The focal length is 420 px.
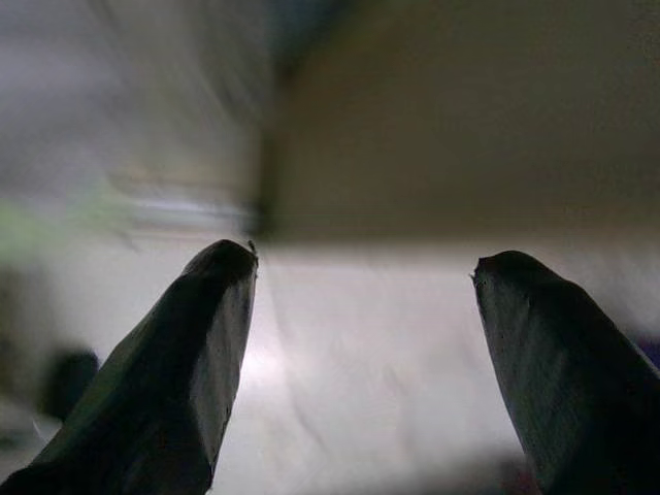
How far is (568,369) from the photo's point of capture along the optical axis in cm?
6.4

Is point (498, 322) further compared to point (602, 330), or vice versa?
point (498, 322)

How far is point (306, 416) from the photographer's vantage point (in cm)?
74.4

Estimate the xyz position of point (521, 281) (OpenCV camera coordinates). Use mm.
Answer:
(37, 7, 81)

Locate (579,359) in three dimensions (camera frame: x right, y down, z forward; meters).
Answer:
(0.037, 0.017, 0.063)

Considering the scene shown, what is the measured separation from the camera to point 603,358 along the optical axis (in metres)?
0.061

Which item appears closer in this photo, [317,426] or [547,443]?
[547,443]

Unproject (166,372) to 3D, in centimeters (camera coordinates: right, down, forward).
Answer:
(-2.3, 1.8, 5.7)

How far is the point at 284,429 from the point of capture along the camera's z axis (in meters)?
0.731

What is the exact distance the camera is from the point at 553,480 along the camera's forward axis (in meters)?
0.068

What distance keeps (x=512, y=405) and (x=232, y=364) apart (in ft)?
0.185

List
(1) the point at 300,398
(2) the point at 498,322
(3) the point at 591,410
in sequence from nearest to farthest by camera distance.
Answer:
1. (3) the point at 591,410
2. (2) the point at 498,322
3. (1) the point at 300,398

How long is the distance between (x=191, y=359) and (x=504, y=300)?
6.3 centimetres

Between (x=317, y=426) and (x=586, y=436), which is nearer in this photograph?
(x=586, y=436)

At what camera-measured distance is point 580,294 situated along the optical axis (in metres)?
0.074

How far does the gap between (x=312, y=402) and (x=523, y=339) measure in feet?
2.352

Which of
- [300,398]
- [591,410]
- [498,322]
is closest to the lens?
[591,410]

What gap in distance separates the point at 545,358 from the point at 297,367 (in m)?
0.684

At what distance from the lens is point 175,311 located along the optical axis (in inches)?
2.64

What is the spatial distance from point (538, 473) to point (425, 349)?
74.9cm

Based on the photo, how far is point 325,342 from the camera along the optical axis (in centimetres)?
72.9

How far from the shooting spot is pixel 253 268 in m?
0.100
